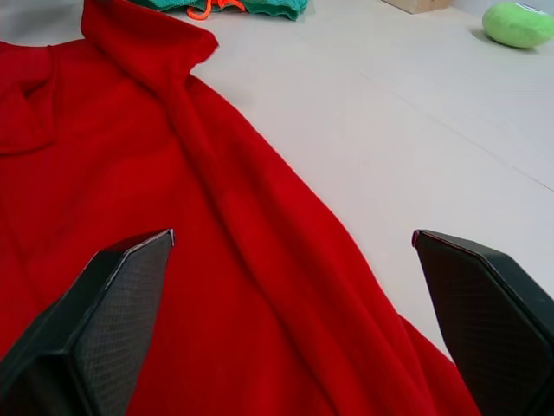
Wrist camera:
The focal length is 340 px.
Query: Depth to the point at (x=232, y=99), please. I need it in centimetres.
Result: about 29.5 centimetres
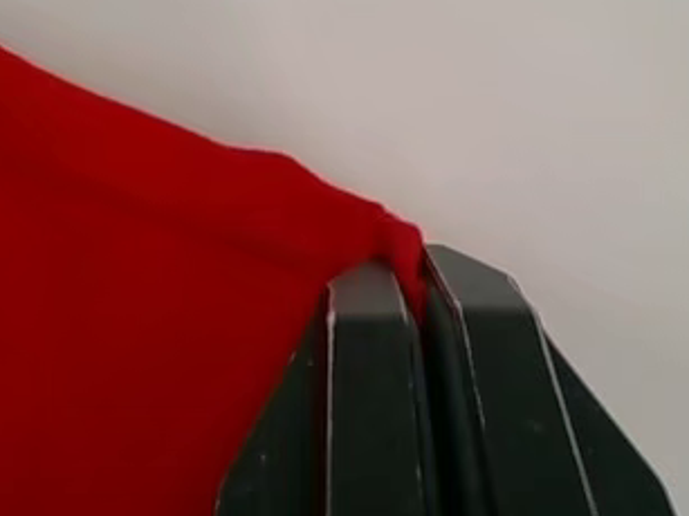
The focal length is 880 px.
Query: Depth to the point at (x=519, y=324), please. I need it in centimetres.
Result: about 7.2 centimetres
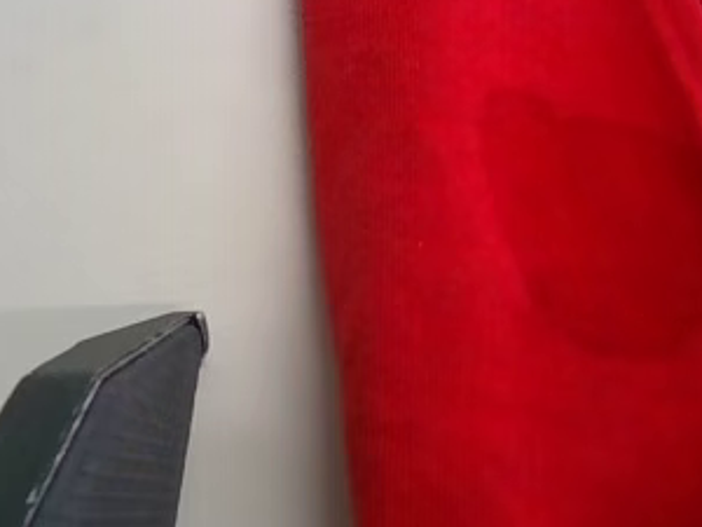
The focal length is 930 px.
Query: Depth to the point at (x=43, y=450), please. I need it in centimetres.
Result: about 6.7 centimetres
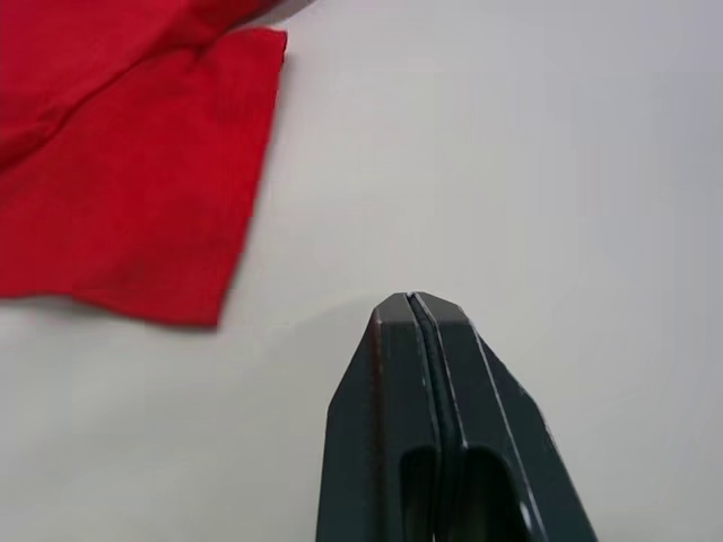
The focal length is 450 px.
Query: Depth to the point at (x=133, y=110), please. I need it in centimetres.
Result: about 17.7 centimetres
